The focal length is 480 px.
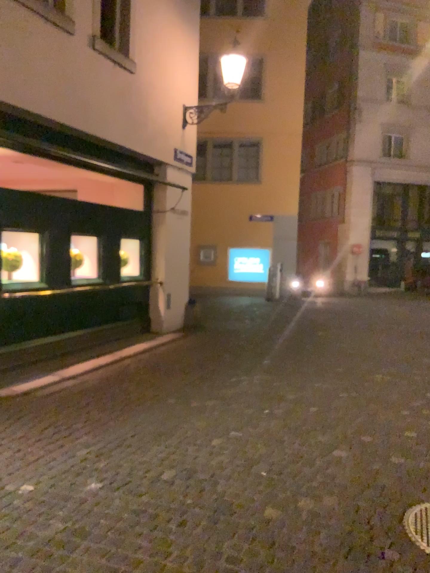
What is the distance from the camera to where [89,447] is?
3.76m

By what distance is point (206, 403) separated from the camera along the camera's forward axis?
4867 millimetres

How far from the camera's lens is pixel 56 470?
133 inches

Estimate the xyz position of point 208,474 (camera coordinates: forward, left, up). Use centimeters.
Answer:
(328, 4, -132)

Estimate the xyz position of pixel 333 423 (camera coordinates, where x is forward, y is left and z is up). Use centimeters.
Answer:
(428, -106, -127)

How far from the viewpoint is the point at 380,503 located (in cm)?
297

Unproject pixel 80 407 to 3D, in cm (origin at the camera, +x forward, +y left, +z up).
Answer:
(470, 130, -124)

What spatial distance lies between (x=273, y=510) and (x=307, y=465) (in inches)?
26.6

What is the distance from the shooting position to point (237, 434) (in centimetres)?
402

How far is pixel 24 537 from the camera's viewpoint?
259 centimetres

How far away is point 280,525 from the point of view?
8.82 ft

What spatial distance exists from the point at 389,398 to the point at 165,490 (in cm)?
281

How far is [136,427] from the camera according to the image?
4.20 meters

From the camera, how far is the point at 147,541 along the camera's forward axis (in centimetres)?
253
